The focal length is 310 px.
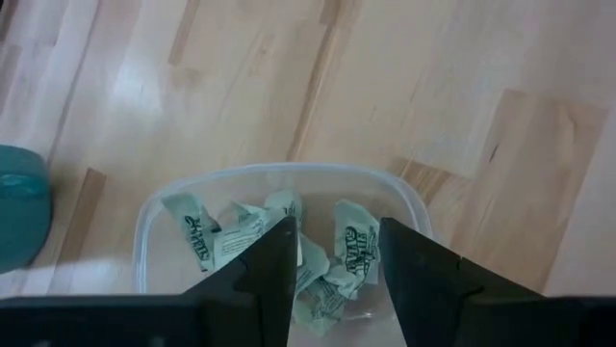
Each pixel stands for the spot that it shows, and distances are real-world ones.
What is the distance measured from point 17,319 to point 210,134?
0.602ft

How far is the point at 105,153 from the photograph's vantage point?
0.240 m

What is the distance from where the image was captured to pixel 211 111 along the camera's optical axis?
21.1cm

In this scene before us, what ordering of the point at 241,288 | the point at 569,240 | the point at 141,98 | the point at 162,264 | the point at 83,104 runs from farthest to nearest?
the point at 83,104 > the point at 141,98 > the point at 162,264 > the point at 569,240 > the point at 241,288

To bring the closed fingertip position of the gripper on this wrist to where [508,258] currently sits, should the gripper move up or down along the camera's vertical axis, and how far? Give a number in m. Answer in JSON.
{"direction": "down", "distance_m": 0.020}

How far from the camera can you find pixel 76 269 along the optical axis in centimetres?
23.9

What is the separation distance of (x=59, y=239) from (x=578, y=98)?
355 mm

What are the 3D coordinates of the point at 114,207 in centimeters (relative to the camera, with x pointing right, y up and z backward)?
(-14.8, -2.3, -23.2)

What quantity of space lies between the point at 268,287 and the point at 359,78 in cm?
14.5

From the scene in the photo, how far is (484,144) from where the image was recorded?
0.155 m

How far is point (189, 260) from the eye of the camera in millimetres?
206

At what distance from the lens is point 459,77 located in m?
0.162

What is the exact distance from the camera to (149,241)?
218 mm

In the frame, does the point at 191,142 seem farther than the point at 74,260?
No

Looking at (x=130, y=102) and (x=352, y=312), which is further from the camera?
(x=130, y=102)

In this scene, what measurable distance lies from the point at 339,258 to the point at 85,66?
0.261 metres

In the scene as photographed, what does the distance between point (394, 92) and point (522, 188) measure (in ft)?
0.262

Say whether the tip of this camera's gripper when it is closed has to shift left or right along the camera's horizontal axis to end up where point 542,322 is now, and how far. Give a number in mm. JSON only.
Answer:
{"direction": "right", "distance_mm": 20}

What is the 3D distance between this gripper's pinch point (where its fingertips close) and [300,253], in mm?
54

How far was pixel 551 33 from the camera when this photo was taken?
0.492 ft

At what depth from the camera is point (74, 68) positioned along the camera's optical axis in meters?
0.261

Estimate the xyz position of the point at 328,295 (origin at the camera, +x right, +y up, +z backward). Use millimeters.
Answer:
(9, -60, -157)

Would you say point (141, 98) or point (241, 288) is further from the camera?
point (141, 98)

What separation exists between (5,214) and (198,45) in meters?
0.183

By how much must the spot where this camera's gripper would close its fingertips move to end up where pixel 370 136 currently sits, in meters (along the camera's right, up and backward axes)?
(0.023, 0.041, -0.065)

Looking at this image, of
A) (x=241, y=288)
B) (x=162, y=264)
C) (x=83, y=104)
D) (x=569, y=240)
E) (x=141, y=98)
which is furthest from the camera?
(x=83, y=104)

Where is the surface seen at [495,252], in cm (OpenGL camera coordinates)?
(8.9, -3.6, -14.9)
